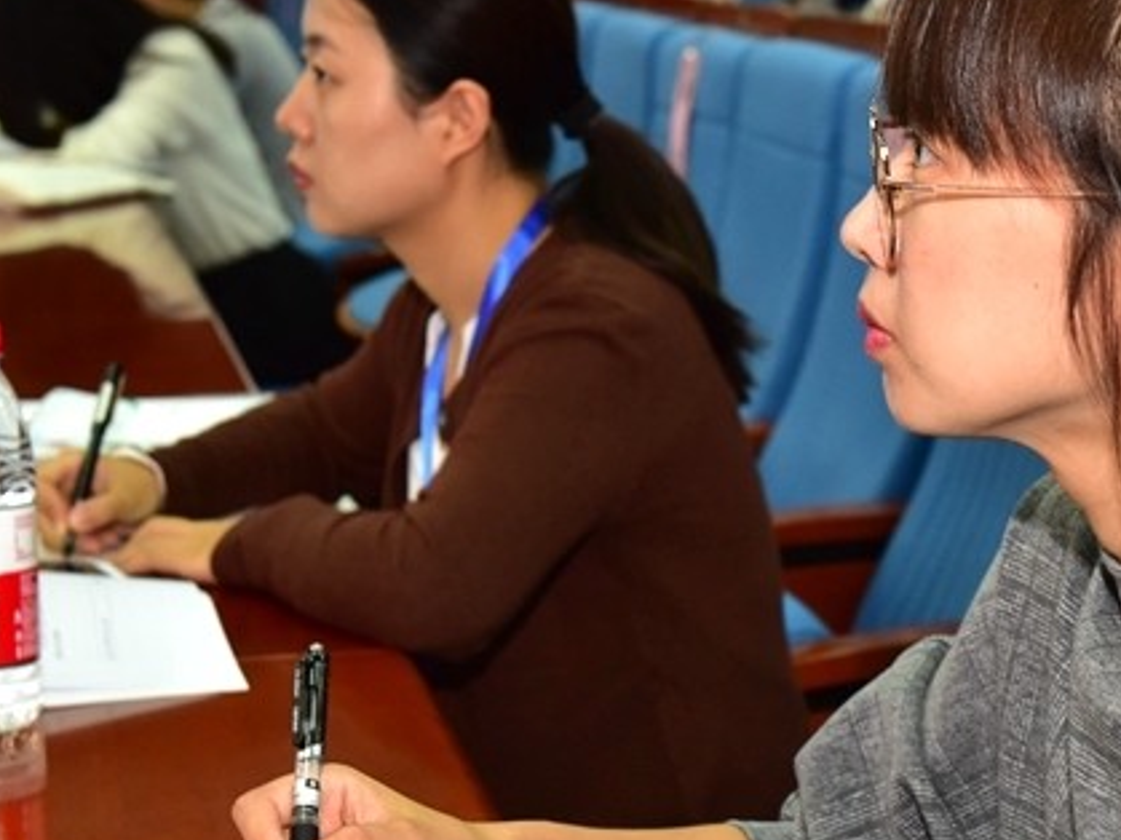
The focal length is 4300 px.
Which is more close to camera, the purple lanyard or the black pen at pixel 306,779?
the black pen
